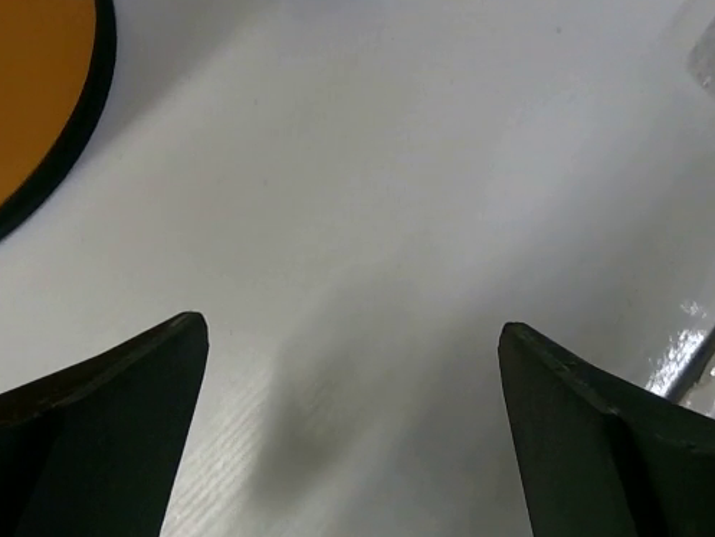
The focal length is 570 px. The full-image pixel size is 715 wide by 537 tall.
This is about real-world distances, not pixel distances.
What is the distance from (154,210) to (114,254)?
25 mm

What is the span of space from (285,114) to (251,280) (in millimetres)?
79

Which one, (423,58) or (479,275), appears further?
(423,58)

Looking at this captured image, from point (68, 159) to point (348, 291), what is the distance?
13.7cm

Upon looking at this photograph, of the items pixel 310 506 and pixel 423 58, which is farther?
pixel 423 58

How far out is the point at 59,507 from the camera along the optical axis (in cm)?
8.5

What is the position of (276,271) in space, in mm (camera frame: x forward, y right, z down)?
(242, -34, 1)

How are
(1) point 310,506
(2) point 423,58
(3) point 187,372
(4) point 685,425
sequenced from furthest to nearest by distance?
(2) point 423,58, (1) point 310,506, (3) point 187,372, (4) point 685,425

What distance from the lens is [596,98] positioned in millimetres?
263

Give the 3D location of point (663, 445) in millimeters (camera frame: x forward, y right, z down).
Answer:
(66, 37, 21)

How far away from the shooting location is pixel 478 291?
0.239 metres

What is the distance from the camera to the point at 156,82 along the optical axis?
26.5cm

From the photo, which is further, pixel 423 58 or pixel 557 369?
pixel 423 58

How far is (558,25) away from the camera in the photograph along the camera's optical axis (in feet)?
0.895

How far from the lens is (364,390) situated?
229 millimetres

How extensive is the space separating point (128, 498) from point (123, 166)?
0.182 m

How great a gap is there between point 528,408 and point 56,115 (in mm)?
227

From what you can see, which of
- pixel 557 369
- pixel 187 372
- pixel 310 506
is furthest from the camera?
pixel 310 506

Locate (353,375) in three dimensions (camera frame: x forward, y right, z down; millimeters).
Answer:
(230, -2, 43)

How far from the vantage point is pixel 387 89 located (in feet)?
0.865

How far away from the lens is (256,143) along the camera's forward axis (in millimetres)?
257

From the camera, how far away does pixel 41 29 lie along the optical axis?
0.807ft

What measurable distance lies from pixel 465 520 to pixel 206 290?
0.139 m
